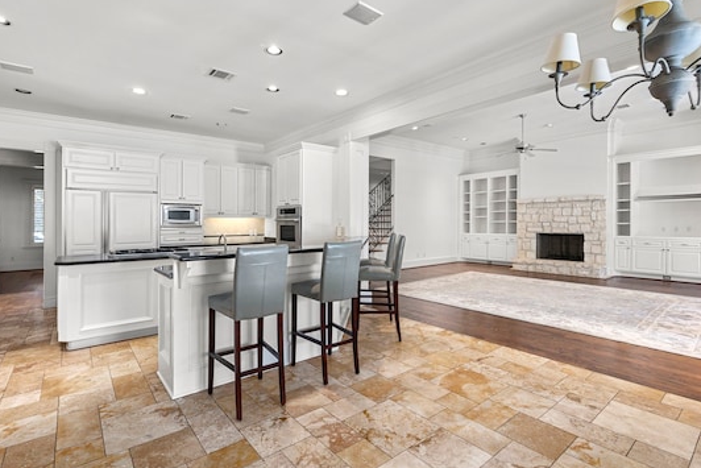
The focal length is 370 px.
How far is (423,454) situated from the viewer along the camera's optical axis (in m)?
2.10

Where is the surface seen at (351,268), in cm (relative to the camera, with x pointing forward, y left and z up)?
(308, 0, -28)

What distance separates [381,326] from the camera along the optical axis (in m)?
4.47

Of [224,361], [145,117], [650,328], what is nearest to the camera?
[224,361]

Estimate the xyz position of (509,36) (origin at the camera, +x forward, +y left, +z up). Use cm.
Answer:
(332, -142, 178)

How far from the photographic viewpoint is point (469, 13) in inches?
117

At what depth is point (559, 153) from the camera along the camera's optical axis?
8.54 m

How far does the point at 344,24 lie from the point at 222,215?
4.85 m

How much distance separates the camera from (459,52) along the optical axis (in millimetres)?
3608

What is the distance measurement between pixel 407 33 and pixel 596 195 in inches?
268

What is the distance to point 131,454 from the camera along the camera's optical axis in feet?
6.73

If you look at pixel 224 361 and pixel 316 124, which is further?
pixel 316 124

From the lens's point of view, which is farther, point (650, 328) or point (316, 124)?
point (316, 124)

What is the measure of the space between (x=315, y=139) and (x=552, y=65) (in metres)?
4.71

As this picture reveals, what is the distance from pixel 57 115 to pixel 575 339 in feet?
25.0

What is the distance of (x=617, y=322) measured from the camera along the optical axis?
4.60 meters

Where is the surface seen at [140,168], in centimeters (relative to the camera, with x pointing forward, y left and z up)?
(580, 334, 105)

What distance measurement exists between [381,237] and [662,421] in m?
7.22

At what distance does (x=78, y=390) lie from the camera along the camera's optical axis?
280 centimetres

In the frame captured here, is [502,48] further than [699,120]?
No

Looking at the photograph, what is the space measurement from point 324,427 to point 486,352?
194 cm

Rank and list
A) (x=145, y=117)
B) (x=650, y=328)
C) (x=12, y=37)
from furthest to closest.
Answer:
(x=145, y=117), (x=650, y=328), (x=12, y=37)

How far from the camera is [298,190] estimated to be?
19.2 feet
